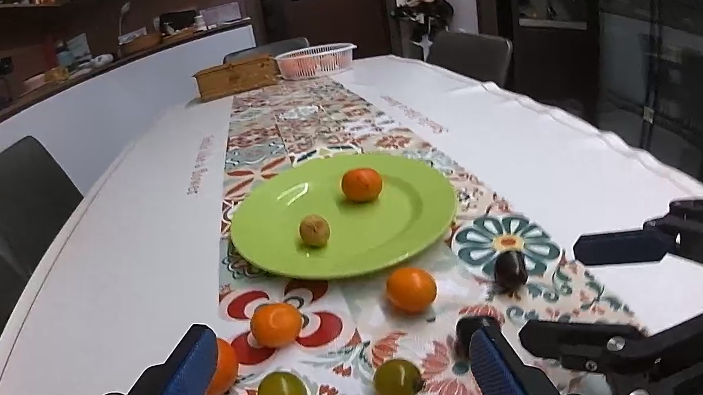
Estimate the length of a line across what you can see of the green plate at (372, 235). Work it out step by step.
Physical size ~ 21.3 cm
Opposite edges: (231, 236), (455, 196)
Apparent size = sqrt((455 - 231)**2 + (236 - 196)**2) = 228 px
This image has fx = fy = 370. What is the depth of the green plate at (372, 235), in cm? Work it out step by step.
Depth = focal length * physical size / apparent size = 370 * 21.3 / 228 = 34.6 cm
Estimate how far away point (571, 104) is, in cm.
204.9
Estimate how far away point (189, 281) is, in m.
0.319
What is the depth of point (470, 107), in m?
0.628
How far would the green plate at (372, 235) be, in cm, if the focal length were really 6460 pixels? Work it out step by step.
Depth = focal length * physical size / apparent size = 6460 * 21.3 / 228 = 603.5 cm
